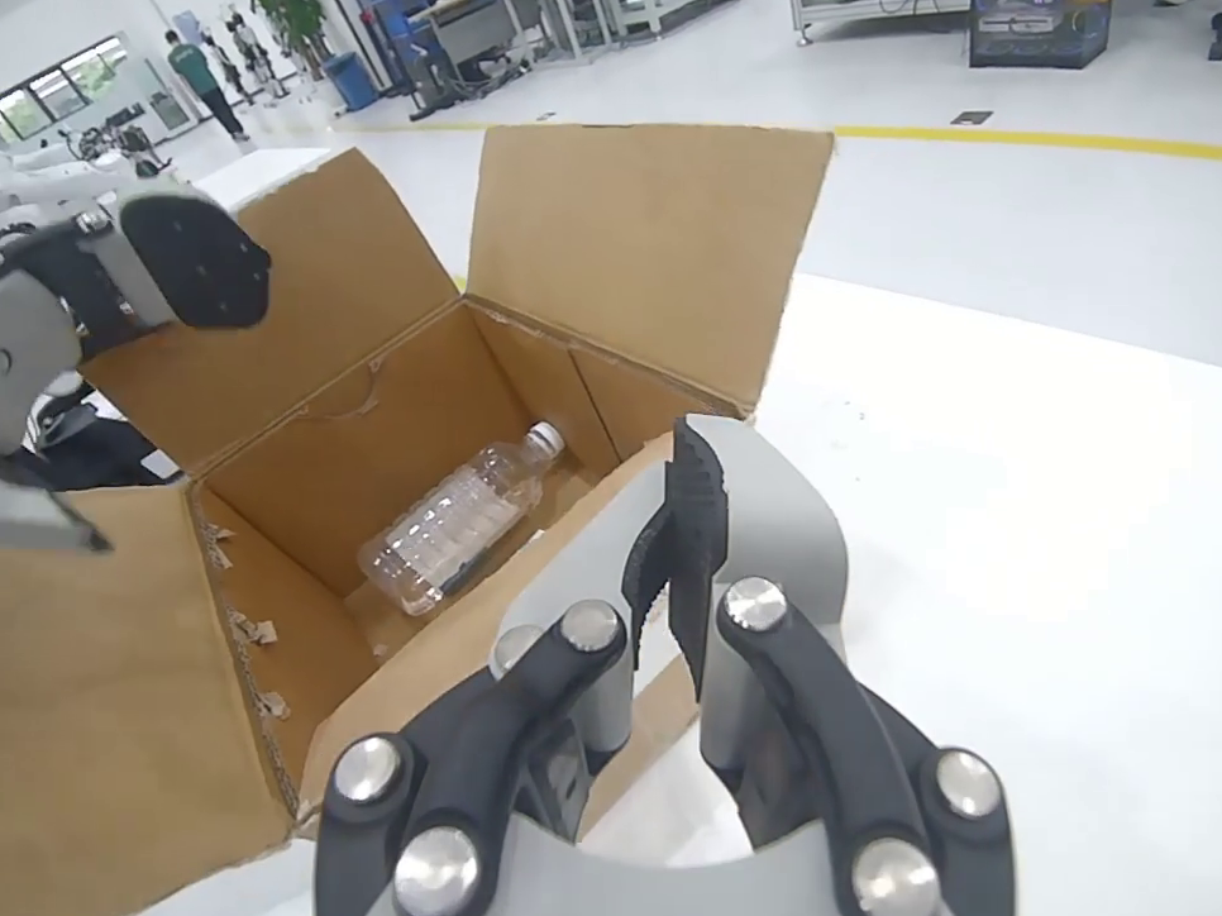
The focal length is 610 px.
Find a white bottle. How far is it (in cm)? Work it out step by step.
Location: (430, 550)
Edge pixels: (384, 590), (561, 442)
Span in the image = sqrt((561 - 384)**2 + (590 - 442)**2) = 231 px
Physical span ~ 17.4 cm
Distance from the camera = focal length * physical span / span in the image = 610 * 17.4 / 231 = 45.9 cm
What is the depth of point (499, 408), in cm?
51.5
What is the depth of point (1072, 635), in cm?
32.5
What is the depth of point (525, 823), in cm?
6.4
